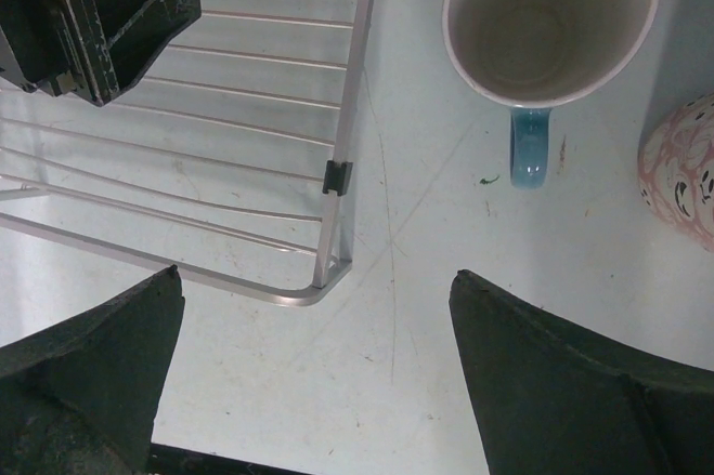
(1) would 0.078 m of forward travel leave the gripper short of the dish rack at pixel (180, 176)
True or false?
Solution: true
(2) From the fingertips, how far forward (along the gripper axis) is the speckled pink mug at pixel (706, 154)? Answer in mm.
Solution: Around 64 mm forward.
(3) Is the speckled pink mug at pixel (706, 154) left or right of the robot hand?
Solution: The speckled pink mug at pixel (706, 154)? right.
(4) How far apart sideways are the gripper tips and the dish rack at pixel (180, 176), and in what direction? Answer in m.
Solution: My estimate is 0.113 m to the left.
